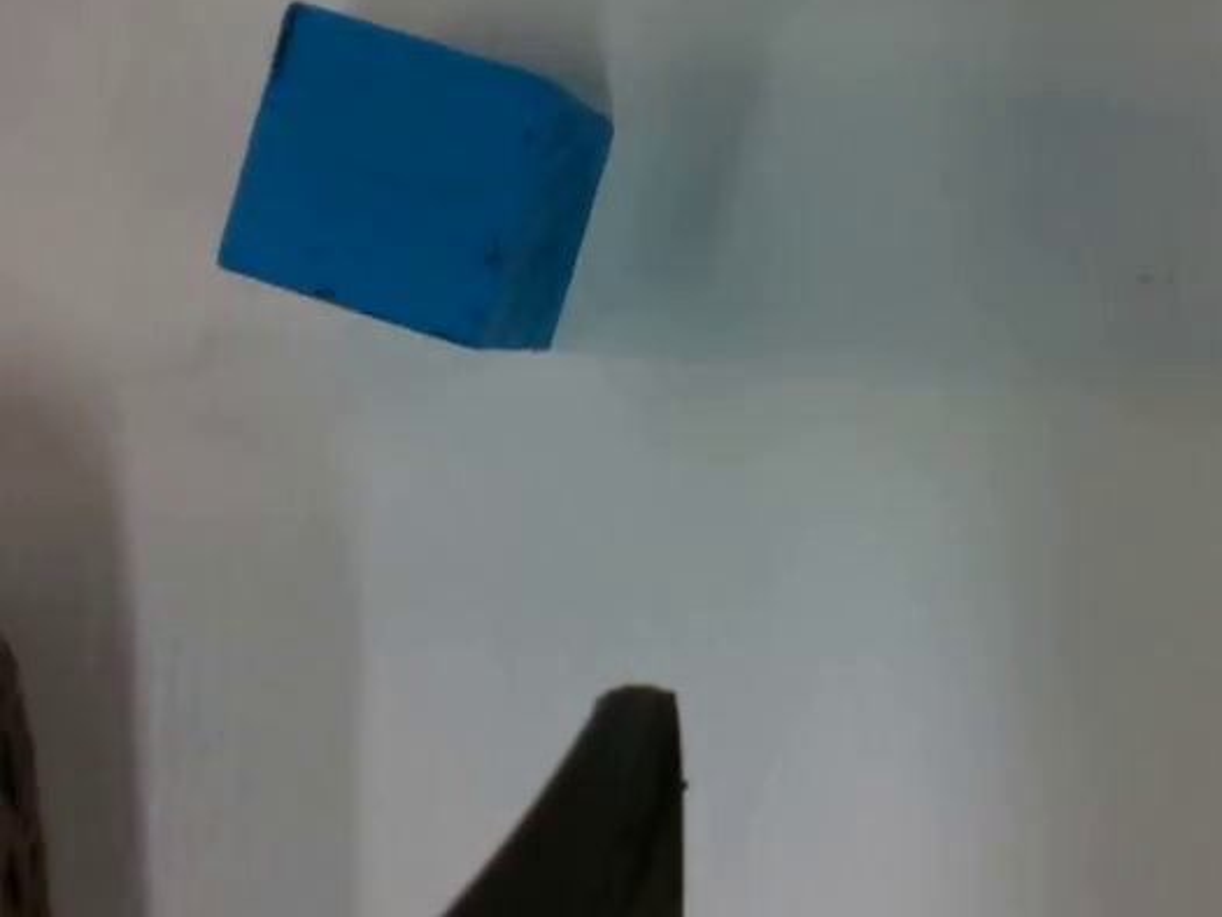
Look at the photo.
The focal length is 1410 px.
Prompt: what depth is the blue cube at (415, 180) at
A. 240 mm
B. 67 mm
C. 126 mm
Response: A

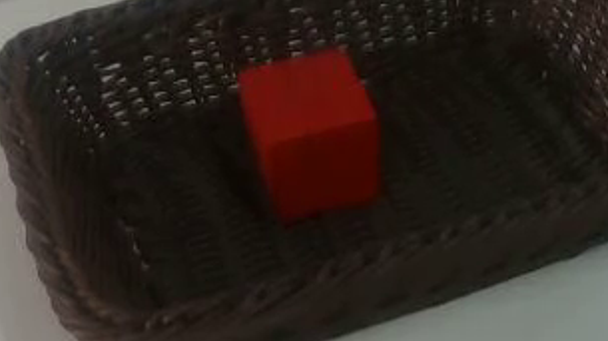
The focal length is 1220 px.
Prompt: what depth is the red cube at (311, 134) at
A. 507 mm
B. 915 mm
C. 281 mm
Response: A

